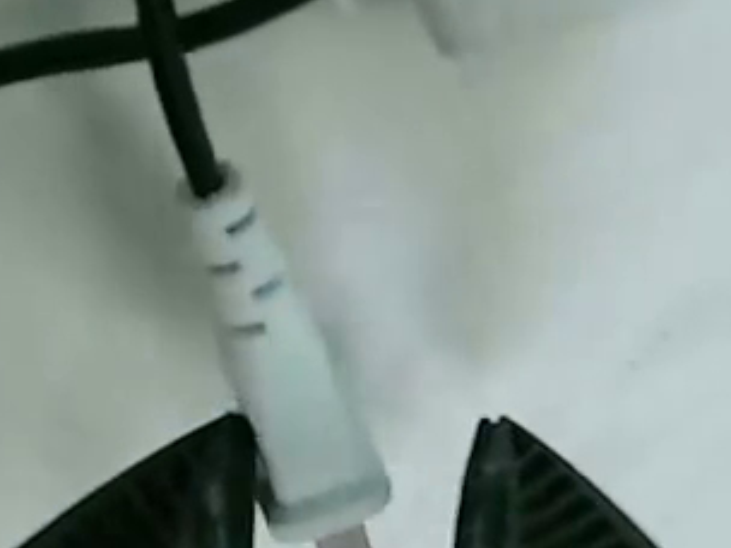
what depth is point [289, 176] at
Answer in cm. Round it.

12 centimetres.

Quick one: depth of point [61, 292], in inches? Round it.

5 inches.

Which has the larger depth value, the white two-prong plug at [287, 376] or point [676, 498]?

Point [676, 498].

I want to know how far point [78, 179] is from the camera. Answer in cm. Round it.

12 centimetres.

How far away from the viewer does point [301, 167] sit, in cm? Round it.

12 centimetres.

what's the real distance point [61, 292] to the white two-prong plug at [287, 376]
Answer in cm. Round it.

3 centimetres.

